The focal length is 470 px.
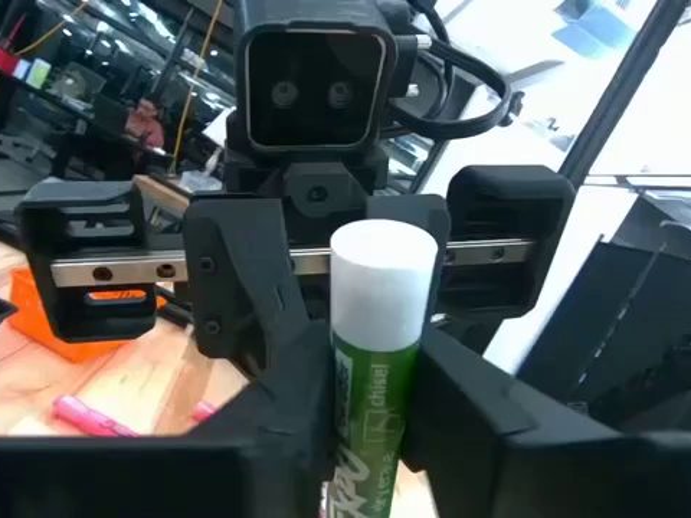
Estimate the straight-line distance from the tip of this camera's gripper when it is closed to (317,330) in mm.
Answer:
17

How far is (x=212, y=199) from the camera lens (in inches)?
5.79

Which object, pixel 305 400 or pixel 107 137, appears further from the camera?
pixel 107 137

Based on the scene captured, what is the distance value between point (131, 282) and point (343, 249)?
10.6 cm

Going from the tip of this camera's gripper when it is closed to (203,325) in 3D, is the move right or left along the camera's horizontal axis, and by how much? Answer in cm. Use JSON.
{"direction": "left", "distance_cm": 5.3}

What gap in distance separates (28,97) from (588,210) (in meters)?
4.583

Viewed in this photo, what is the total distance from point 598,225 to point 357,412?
13.382 feet

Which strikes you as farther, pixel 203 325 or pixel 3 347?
pixel 3 347

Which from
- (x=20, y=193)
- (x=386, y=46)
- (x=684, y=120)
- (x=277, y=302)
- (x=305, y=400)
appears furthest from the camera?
(x=20, y=193)

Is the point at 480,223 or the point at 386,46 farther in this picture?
the point at 480,223

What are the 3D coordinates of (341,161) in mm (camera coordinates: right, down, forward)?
(-2, -36, 172)

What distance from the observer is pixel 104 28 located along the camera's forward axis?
3758mm

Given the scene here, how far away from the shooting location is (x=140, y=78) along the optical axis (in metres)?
3.838

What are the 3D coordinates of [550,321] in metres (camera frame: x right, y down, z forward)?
(1.349, 0.414, 3.112)

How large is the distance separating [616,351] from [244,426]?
2.862m

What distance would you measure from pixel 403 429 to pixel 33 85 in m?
4.387

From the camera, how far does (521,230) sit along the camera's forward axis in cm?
18.0

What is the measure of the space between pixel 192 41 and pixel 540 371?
147.62 inches

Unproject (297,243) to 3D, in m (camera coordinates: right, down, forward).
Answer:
(-0.017, -0.005, 0.163)

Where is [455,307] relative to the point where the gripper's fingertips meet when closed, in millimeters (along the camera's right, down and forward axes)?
(38, -1, 80)

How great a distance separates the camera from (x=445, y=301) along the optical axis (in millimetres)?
190

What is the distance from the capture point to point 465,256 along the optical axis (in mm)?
176

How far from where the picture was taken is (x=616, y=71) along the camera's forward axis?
72.9cm

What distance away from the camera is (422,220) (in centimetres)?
14.8

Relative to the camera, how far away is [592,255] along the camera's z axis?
3.036 m

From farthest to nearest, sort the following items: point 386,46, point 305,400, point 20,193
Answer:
point 20,193
point 386,46
point 305,400

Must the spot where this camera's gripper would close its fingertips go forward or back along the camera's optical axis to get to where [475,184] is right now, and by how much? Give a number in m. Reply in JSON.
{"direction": "forward", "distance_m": 0.057}
